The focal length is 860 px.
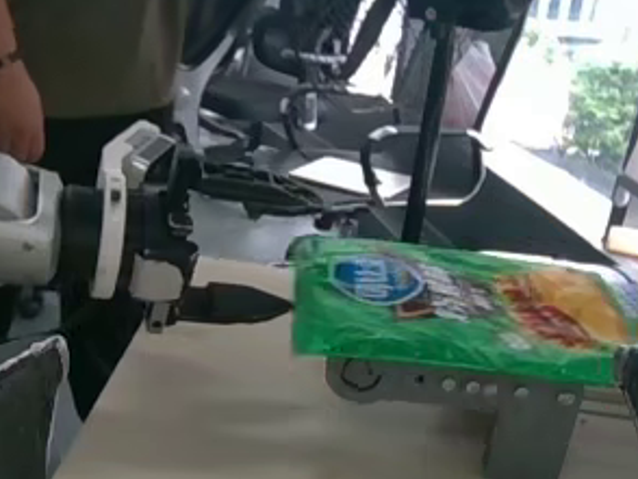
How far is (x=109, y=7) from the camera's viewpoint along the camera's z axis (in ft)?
3.087

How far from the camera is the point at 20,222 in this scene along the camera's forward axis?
0.406 m

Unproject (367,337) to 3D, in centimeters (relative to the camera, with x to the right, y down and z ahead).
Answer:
(2.5, 4.9, 43.2)

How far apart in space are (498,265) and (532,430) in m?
0.126

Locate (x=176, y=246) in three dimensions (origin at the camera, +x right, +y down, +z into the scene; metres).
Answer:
(-0.073, 0.004, 0.440)

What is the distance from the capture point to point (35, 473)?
8.7cm

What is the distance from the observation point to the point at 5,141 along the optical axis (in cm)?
86.3

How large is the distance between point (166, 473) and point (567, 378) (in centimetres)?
21.0

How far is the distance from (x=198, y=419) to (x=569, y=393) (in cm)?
20.1

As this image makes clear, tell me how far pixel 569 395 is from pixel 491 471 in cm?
5.9

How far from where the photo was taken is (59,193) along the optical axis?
0.425 meters

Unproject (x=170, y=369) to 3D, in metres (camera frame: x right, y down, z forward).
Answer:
(-0.091, 0.080, 0.518)

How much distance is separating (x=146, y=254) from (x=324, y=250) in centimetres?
13.0

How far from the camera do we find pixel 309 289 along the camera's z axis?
47.3 cm

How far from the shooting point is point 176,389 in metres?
0.499

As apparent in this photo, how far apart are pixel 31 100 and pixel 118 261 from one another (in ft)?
1.686

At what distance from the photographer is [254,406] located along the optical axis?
1.623 ft

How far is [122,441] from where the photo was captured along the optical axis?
1.455ft
